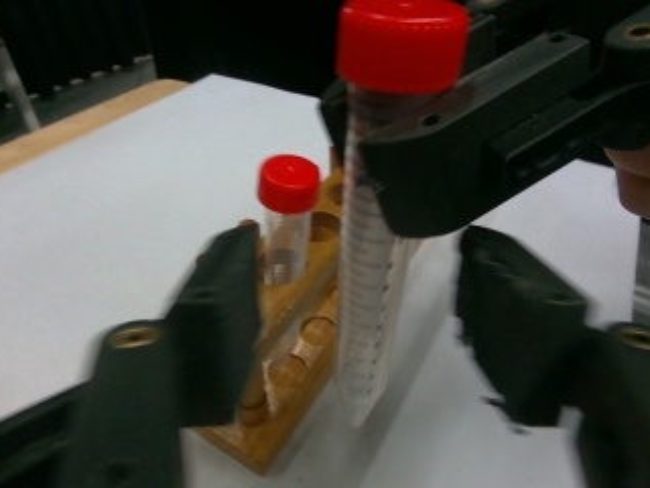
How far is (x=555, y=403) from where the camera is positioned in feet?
0.24

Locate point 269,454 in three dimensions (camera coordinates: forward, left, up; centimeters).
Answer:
(19.3, 2.5, -9.3)

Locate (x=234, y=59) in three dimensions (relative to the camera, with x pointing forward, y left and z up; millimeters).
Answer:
(1312, 271, 552)

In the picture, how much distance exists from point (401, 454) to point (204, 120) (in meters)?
0.40

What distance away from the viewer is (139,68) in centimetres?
232.1

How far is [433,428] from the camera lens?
218mm

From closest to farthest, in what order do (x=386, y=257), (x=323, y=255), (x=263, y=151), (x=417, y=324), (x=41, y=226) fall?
1. (x=386, y=257)
2. (x=323, y=255)
3. (x=417, y=324)
4. (x=41, y=226)
5. (x=263, y=151)

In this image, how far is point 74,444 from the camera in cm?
5.1

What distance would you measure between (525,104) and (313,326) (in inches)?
7.29

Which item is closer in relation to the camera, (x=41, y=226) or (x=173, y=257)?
(x=173, y=257)

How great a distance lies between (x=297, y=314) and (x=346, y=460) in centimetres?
8.4

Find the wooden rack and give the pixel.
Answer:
(295, 344)

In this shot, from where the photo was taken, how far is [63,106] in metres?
1.94

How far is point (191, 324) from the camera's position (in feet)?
0.24

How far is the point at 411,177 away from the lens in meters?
0.07

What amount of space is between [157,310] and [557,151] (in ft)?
0.81

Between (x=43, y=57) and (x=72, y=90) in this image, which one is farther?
(x=72, y=90)

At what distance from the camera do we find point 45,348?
0.25m
